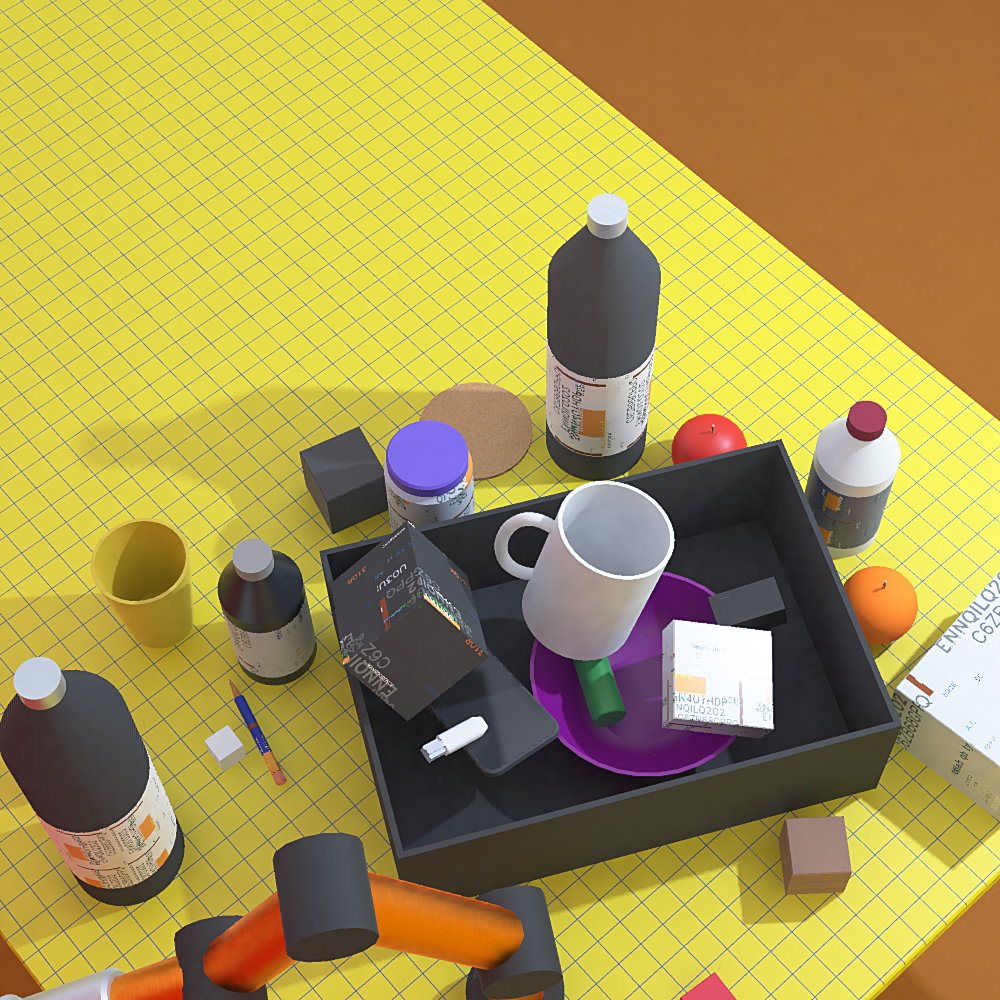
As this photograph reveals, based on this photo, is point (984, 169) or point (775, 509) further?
point (984, 169)

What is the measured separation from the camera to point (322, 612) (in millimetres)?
1555

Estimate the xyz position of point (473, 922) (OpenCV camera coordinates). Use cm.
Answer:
(-1.7, 27.1, 119.5)

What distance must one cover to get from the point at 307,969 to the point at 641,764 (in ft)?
0.98

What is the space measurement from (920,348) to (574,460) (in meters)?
1.01

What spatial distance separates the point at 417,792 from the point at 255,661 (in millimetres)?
166

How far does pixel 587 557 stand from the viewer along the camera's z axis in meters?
1.48

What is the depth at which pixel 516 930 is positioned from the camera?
4.042 feet

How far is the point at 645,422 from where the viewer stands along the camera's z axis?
1.59 metres

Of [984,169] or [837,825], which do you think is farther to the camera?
[984,169]

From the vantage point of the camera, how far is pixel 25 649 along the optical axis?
5.058 feet

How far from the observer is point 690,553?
1.58 m

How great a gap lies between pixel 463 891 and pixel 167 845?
0.23 m

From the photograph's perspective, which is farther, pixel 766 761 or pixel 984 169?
pixel 984 169

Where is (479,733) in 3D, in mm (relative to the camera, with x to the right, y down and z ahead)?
(-16, 177, 1410)

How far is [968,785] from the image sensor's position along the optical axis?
4.749 feet

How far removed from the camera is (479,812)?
1.46 metres
